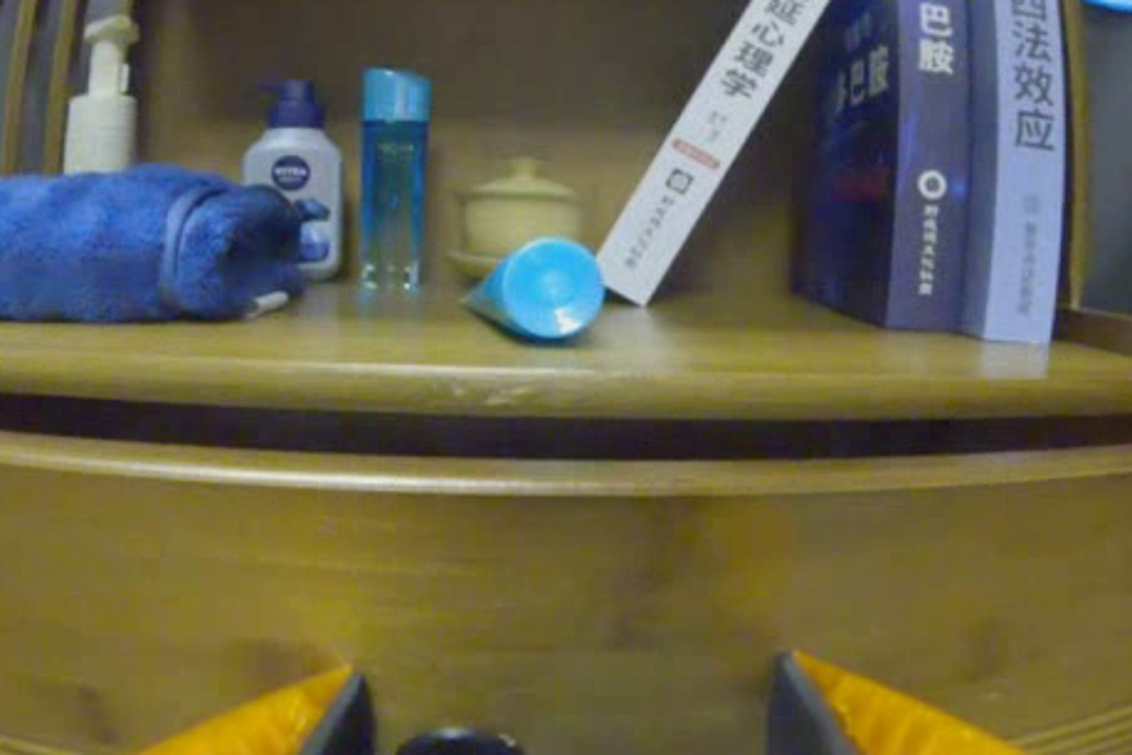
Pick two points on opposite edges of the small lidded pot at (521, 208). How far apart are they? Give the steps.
Physical size ≈ 6.7 cm
Edge pixels: (463, 227), (579, 193)
Size in pixels = √((579 - 463)² + (227 - 193)²) = 121 px
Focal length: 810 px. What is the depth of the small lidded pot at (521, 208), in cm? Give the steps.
Distance from the camera = focal length × physical size / size in pixels = 810 × 6.7 / 121 = 44.9 cm
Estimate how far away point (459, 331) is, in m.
0.27
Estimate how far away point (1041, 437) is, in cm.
23.3
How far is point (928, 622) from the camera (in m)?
0.15
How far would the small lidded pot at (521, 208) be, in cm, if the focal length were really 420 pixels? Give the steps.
Distance from the camera = focal length × physical size / size in pixels = 420 × 6.7 / 121 = 23.3 cm
